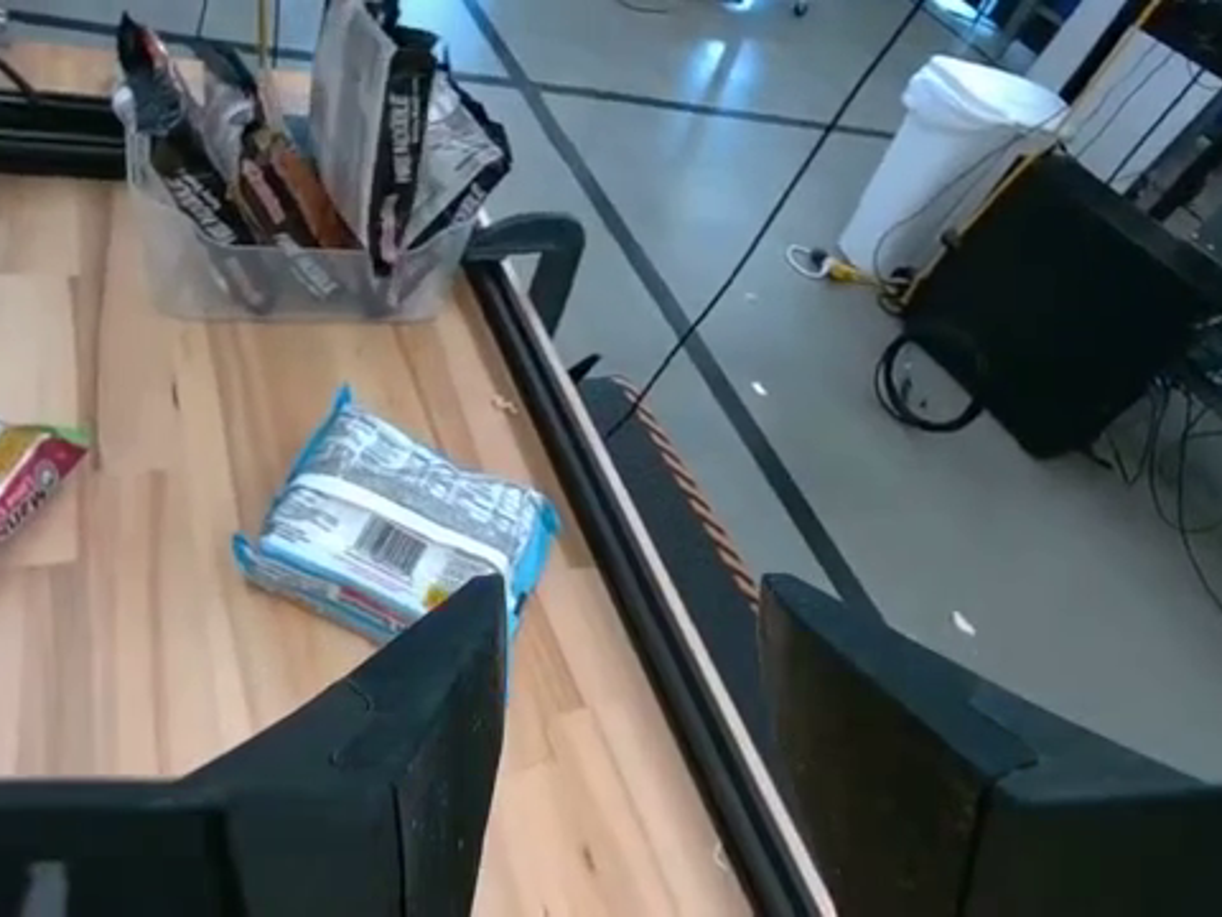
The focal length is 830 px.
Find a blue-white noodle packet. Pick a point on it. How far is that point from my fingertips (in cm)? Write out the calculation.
Where the fingertips would meet: pixel (644, 606), depth ≈ 10.9 cm
Blue-white noodle packet: pixel (393, 523), depth ≈ 39.4 cm
Ahead = object depth − fingertip depth = 39.4 − 10.9 = 28.5 cm
Right of the fingertips ≈ -9.2 cm
Down from the fingertips ≈ 0.9 cm
Total distance = √(ahead² + right² + down²) = √(28.5² + (-9.2)² + 0.9²) = 30.0 cm
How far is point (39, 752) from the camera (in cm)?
31.8
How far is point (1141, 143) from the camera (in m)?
2.232
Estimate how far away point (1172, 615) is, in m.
1.918
